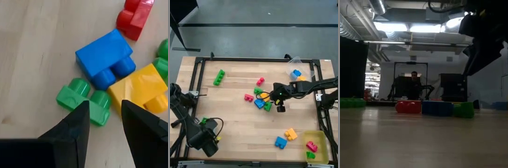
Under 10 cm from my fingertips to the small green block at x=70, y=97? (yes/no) yes
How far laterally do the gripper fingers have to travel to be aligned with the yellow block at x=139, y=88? right 4.9 cm
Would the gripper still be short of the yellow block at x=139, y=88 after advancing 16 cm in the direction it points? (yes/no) no
